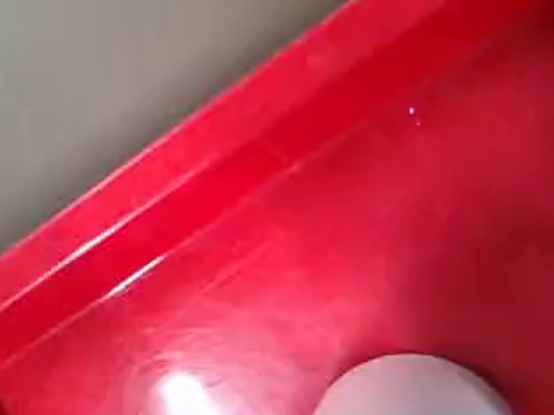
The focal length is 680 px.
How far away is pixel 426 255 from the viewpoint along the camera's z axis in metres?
0.200

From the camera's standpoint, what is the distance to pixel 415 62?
183 mm

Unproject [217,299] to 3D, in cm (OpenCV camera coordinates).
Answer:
(-1.9, 3.0, 21.8)

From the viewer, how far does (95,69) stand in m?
0.218

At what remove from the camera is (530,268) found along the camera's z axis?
7.58 inches

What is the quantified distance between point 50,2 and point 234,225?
91 mm

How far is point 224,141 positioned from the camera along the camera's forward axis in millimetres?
181

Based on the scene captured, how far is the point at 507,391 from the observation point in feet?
0.652

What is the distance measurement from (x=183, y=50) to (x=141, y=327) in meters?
0.090

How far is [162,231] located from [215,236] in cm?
1.8

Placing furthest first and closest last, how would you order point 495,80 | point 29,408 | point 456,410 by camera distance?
point 29,408 > point 495,80 > point 456,410

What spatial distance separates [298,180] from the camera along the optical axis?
206mm

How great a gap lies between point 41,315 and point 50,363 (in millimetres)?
24

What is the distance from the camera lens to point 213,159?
182 millimetres

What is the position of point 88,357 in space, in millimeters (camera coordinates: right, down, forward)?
(-64, 51, 233)

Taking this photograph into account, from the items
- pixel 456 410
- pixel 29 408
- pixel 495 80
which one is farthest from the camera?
pixel 29 408

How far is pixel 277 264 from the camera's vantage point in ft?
0.694

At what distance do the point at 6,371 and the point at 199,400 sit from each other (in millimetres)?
71

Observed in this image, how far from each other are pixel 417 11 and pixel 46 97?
0.405ft

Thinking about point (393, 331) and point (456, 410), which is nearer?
point (456, 410)

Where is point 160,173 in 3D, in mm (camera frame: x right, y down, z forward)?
(-31, -9, 186)

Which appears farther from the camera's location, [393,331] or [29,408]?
[29,408]

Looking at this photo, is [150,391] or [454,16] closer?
[454,16]
